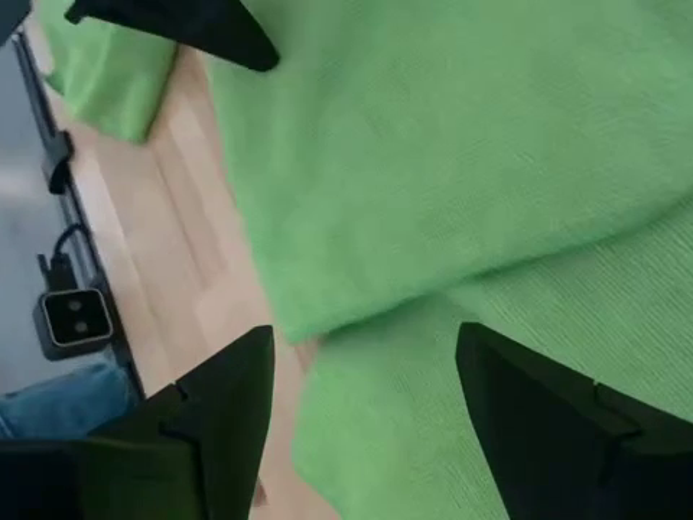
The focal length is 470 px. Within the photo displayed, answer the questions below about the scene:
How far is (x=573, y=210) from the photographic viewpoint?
6.16 inches

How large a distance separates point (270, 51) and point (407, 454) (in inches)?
7.22

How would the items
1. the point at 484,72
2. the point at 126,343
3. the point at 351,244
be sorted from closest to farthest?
the point at 484,72 < the point at 351,244 < the point at 126,343

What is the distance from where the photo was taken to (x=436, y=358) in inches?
7.34

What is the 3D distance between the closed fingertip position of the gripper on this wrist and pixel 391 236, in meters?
0.085

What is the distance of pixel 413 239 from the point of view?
0.183 meters

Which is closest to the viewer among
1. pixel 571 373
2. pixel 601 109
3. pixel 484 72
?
pixel 571 373

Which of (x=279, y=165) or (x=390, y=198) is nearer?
(x=390, y=198)

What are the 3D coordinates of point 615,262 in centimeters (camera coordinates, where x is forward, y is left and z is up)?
(15.6, -8.7, -0.1)

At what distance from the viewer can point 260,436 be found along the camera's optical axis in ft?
0.292

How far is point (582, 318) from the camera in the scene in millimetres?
161

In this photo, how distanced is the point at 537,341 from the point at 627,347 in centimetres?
2.7

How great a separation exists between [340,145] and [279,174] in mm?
35

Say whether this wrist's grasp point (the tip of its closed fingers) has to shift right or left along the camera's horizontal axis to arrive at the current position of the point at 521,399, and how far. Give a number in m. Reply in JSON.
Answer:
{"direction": "right", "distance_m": 0.025}

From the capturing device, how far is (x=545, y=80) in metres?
0.163

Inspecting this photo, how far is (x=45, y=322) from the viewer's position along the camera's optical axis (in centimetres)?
32.5

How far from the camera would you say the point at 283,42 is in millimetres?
215

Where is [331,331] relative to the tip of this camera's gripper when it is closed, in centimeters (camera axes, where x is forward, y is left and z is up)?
(11.3, 1.1, -1.5)

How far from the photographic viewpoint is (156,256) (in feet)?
1.072

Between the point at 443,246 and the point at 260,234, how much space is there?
96mm

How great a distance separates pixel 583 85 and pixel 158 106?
26.6cm

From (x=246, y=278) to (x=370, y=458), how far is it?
0.406 feet

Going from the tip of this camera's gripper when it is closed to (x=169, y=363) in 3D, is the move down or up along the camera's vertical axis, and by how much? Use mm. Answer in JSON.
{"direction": "down", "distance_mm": 54}

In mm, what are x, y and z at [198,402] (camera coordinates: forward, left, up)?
(66, 21, -21)

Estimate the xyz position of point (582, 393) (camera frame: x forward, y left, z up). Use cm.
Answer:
(7.2, -3.6, -2.0)

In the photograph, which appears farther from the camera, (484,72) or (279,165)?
(279,165)

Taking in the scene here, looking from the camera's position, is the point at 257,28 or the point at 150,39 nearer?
the point at 257,28
